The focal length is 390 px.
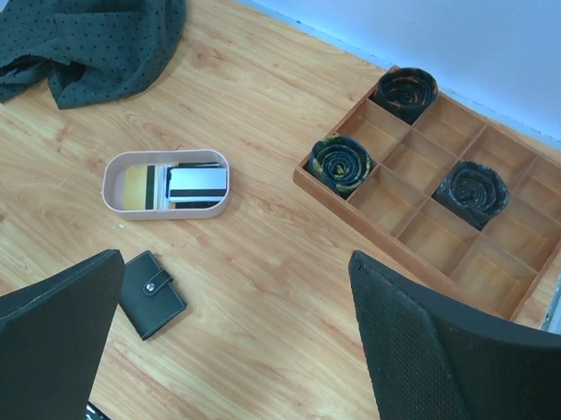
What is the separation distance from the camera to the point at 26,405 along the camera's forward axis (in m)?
0.081

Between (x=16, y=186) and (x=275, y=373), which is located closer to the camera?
(x=275, y=373)

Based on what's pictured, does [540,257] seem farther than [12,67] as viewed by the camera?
No

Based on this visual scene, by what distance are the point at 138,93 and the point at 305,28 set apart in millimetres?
342

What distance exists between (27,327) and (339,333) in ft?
1.624

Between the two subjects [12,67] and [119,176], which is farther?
[12,67]

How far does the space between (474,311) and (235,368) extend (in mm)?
472

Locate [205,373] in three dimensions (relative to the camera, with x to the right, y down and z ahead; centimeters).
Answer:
(-10.0, 21.8, 50.6)

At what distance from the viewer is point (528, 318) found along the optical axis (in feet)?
1.848

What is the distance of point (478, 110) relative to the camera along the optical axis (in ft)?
2.276

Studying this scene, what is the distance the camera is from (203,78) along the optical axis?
0.687 m

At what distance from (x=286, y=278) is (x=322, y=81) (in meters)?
0.362

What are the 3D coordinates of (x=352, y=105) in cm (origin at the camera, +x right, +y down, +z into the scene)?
(12.3, -18.1, 67.8)

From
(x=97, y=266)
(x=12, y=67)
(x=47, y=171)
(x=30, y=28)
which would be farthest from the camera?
(x=30, y=28)

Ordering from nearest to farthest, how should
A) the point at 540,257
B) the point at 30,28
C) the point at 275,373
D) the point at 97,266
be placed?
the point at 97,266 → the point at 275,373 → the point at 540,257 → the point at 30,28

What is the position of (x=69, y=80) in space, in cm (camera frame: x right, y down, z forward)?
(-38.1, -23.4, 65.7)

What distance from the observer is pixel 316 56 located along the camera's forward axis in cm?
71.7

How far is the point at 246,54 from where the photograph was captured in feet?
2.335

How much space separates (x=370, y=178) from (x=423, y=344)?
54.2 cm

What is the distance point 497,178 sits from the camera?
21.90 inches

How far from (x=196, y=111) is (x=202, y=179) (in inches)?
5.82

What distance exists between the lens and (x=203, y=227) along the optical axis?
1.910ft

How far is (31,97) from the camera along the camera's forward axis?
65.6 cm
